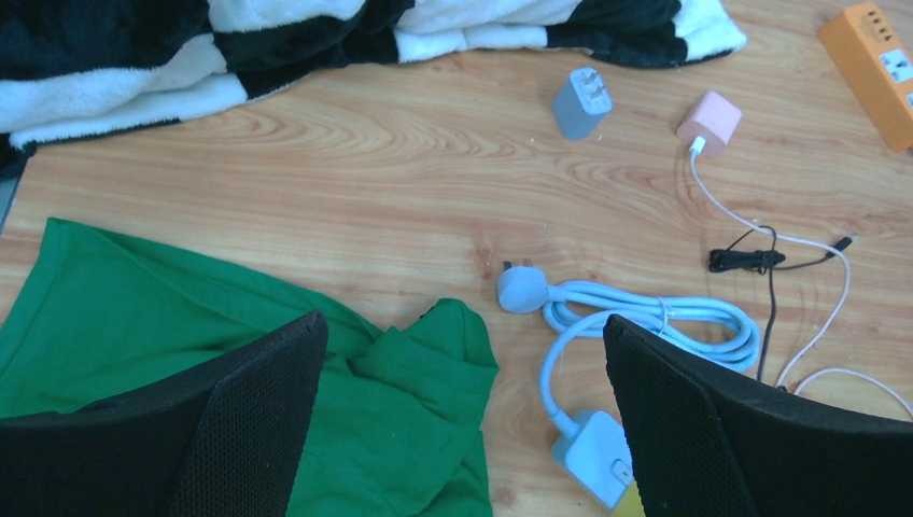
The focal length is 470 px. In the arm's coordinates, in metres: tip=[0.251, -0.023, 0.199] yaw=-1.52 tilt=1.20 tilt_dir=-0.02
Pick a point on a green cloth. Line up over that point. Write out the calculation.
Green cloth: at (135, 307)
Where the gripper would land: (418, 367)
Error right in the image: about -0.181 m
Error up in the image: about 0.031 m
Image right, in the arm's axes = (cos(yaw), sin(yaw)) = (cos(-1.52), sin(-1.52)) = (0.051, -0.999)
Image up, in the arm's axes = (-sin(yaw), cos(yaw)) = (0.999, 0.051)
Move = error right * image right + error up * image up = -0.181 * (0.051, -0.999) + 0.031 * (0.999, 0.051) = (0.022, 0.182) m
Target = tip + move = (0.251, -0.023) + (0.022, 0.182) = (0.273, 0.159) m
Distance to move = sqrt(0.022^2 + 0.182^2) = 0.183 m
Lined up already (within 0.02 m)? 0.183 >= 0.02, so no
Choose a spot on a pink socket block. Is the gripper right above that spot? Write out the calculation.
Pink socket block: at (712, 121)
Where the gripper would land: (418, 367)
Error right in the image: about 0.248 m
Error up in the image: about 0.223 m
Image right, in the arm's axes = (cos(yaw), sin(yaw)) = (cos(-1.52), sin(-1.52)) = (0.051, -0.999)
Image up, in the arm's axes = (-sin(yaw), cos(yaw)) = (0.999, 0.051)
Move = error right * image right + error up * image up = 0.248 * (0.051, -0.999) + 0.223 * (0.999, 0.051) = (0.235, -0.236) m
Target = tip + move = (0.251, -0.023) + (0.235, -0.236) = (0.486, -0.259) m
Distance to move = sqrt(0.235^2 + (-0.236)^2) = 0.333 m
Lined up (within 0.02 m)? 0.333 >= 0.02, so no
